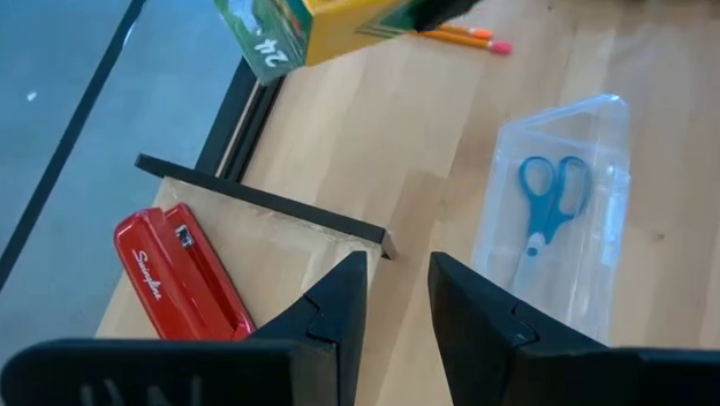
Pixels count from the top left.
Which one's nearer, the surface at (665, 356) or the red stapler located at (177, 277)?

the surface at (665, 356)

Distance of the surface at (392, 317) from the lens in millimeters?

406 mm

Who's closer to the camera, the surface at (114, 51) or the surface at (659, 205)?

the surface at (659, 205)

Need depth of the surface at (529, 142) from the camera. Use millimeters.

432 mm

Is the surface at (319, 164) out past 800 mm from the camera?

no

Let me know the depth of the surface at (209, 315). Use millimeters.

240 mm

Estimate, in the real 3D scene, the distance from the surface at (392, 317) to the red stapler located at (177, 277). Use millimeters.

238 mm

